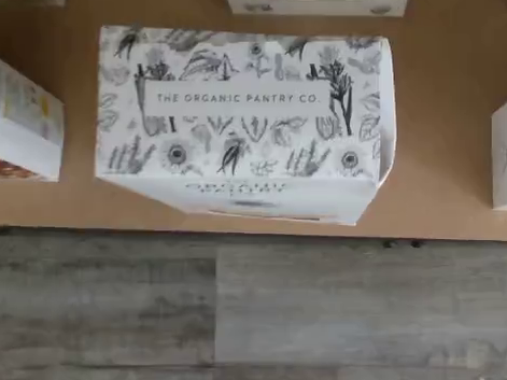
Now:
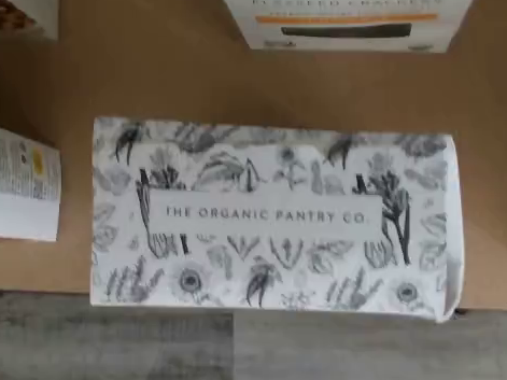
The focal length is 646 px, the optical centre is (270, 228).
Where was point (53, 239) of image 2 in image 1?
[56, 179]
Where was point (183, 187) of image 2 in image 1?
[172, 78]
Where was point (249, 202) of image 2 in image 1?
[224, 88]
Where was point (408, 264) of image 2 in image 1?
[350, 135]
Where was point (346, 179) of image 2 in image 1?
[302, 68]
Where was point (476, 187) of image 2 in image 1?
[428, 132]
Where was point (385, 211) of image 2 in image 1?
[333, 92]
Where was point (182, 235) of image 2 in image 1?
[171, 117]
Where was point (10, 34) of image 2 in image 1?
[22, 0]
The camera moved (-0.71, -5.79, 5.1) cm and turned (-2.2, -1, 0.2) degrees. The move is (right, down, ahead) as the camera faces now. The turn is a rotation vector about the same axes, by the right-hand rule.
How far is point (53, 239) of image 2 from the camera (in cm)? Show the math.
Match in image 1: (56, 179)
Lens distortion: small
Corrected for the turn = (56, 179) rotated by (2.2, 1, -0.2) degrees = (67, 155)
Parallax in y = 155 - 239 = -84 px
Pixels from centre = 155 - 228 = -73 px
Depth = (focal length * move down - pixels from centre * move ahead) / parallax = (646 * (-5.79) - (-73) * 5.1) / (-84) = (-3740.34 - (-372.3)) / (-84) = -3368.04 / (-84) = 40.1 cm
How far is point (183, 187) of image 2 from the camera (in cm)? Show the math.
Match in image 1: (172, 78)
Lens distortion: small
Corrected for the turn = (172, 78) rotated by (2.2, 1, -0.2) degrees = (182, 52)
Parallax in y = 52 - 187 = -135 px
Pixels from centre = 52 - 228 = -176 px
Depth = (focal length * move down - pixels from centre * move ahead) / parallax = (646 * (-5.79) - (-176) * 5.1) / (-135) = (-3740.34 - (-897.6)) / (-135) = -2842.74 / (-135) = 21.1 cm
